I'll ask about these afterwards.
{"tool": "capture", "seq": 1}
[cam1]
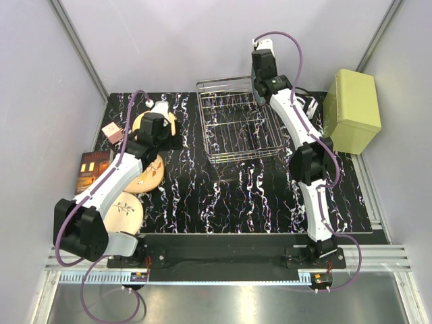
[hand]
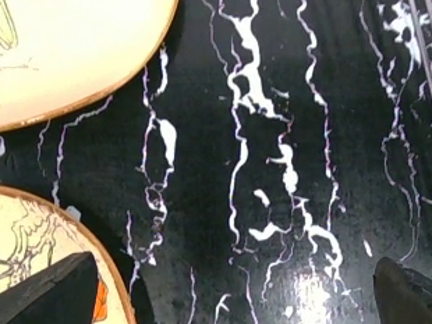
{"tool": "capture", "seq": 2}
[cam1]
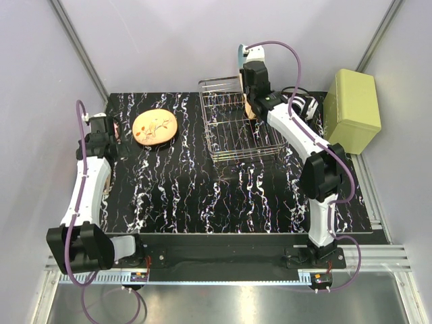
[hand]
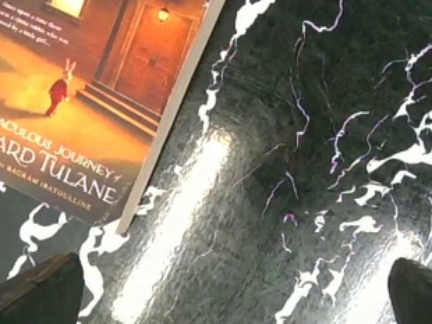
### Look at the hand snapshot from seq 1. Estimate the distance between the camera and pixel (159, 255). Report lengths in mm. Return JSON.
{"estimate_mm": 311}

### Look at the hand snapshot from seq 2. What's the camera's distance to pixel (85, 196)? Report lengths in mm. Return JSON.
{"estimate_mm": 312}

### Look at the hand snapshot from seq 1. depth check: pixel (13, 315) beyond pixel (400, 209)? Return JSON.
{"estimate": false}

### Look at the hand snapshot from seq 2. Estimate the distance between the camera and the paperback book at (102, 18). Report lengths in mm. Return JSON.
{"estimate_mm": 307}

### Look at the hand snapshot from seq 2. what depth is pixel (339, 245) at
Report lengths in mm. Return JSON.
{"estimate_mm": 311}

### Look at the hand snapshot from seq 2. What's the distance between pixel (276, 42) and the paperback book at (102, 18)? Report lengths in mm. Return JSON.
{"estimate_mm": 97}

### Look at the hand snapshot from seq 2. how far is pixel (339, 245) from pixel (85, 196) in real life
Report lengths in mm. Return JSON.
{"estimate_mm": 148}

